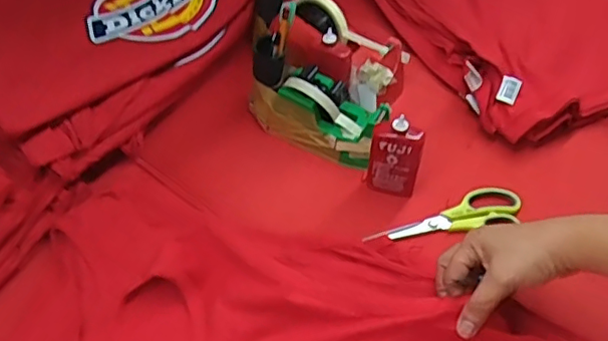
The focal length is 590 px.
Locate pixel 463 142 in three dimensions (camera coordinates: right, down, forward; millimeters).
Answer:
(210, -36, 780)

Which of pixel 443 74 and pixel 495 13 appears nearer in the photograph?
pixel 443 74

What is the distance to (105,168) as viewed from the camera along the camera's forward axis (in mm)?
722

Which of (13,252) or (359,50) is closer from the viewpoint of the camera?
(13,252)

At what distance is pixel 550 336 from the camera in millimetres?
567

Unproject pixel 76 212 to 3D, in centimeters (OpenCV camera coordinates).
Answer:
(-25.4, 4.6, 65.9)

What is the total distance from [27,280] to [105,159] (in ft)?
0.56

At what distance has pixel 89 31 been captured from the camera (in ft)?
2.41

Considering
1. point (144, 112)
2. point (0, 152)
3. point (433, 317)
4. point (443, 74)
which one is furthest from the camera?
point (443, 74)

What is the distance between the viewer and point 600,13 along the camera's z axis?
1.15 metres

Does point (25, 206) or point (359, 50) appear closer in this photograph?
point (25, 206)

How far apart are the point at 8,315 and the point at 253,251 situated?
0.25m

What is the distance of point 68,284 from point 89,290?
0.076ft

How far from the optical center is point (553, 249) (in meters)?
0.50

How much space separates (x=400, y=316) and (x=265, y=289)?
0.13 metres

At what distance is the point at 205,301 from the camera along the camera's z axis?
1.918 feet

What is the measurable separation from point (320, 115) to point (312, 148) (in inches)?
2.00

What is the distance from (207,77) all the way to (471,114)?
1.161 ft

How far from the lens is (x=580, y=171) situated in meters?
0.77

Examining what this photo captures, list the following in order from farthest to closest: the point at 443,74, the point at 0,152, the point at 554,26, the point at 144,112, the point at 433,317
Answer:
the point at 554,26, the point at 443,74, the point at 144,112, the point at 0,152, the point at 433,317

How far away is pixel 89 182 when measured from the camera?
2.320 ft

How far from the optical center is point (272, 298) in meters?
0.57

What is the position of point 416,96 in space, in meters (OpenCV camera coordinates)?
(0.161, -0.105, 0.841)
